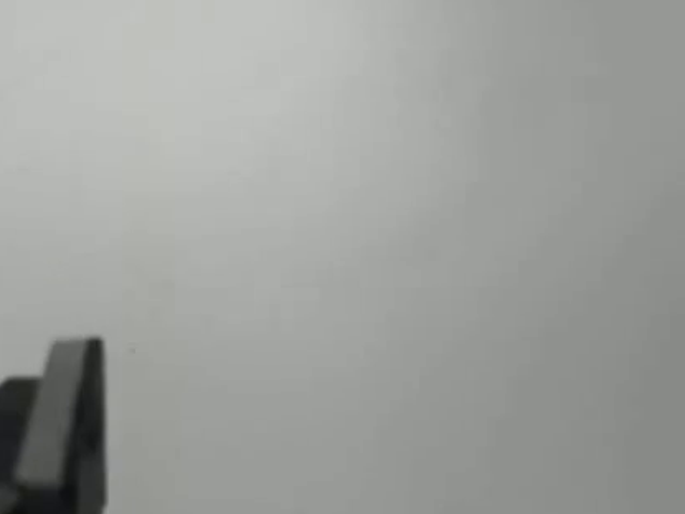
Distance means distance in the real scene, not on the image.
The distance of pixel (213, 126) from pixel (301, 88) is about 3.4 cm.
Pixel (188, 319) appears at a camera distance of 44.1 cm.
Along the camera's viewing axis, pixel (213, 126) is 43.0 cm out.
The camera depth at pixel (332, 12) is 42.6 cm.
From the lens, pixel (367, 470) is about 45.5 cm away.
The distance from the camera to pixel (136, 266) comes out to 43.6 cm.
